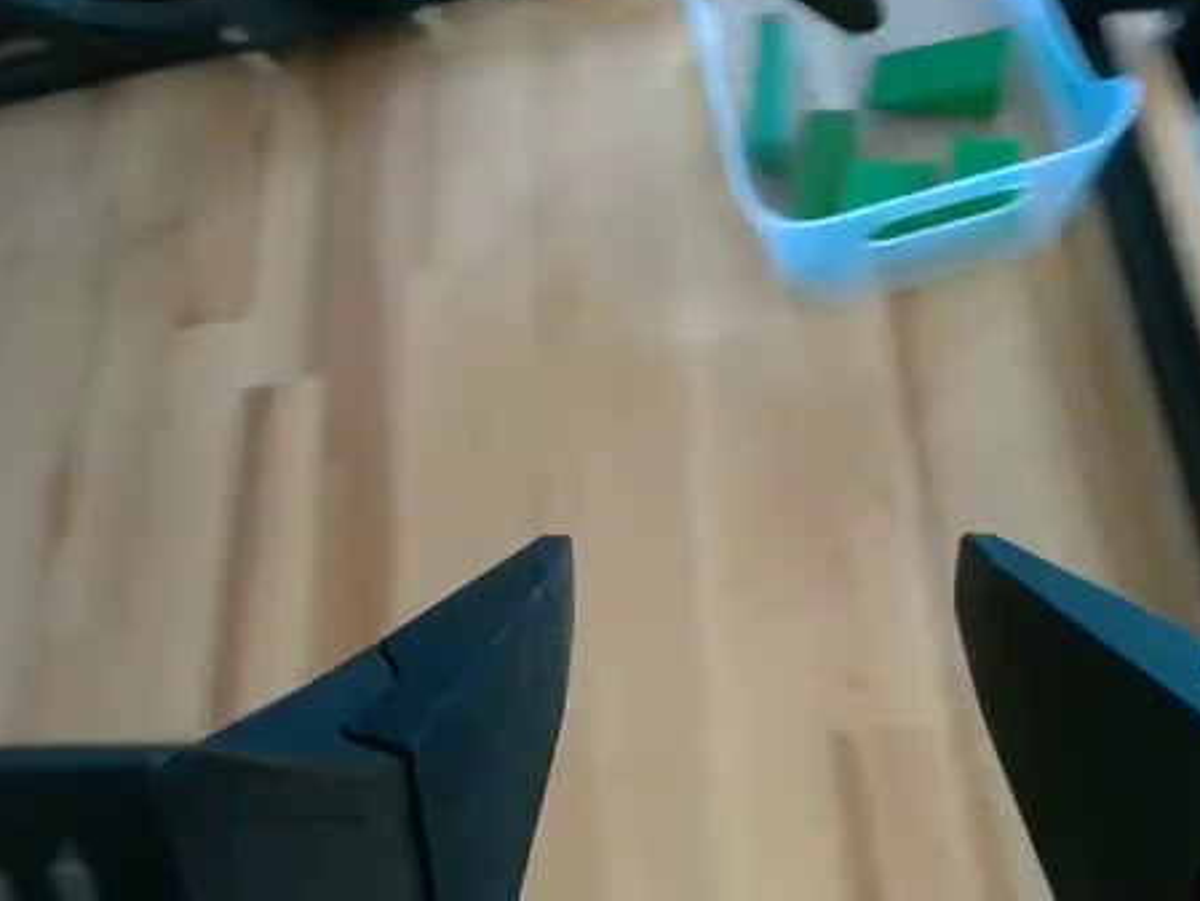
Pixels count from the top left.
Would a 2 centimeters slot accommodate the green block at (934, 81) widthwise?
Answer:
No.
real length of the green block at (934, 81)?
Answer:
I'd say 6 centimeters.
